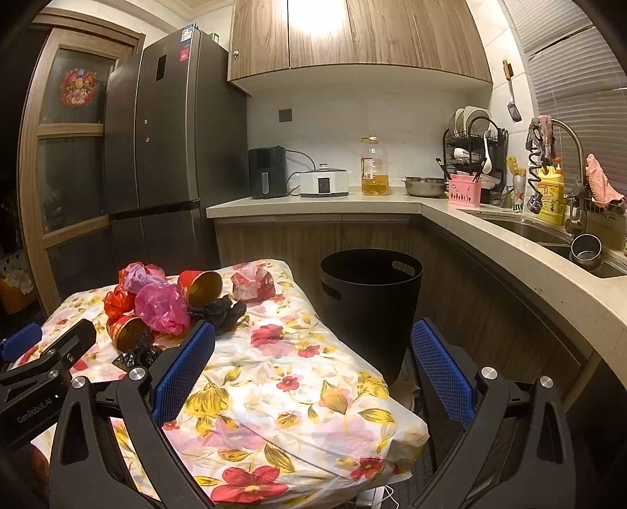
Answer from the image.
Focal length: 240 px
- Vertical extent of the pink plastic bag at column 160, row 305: 0.101 m.
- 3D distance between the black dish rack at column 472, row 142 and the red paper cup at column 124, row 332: 1.499 m.
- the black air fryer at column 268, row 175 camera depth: 1.284 m.
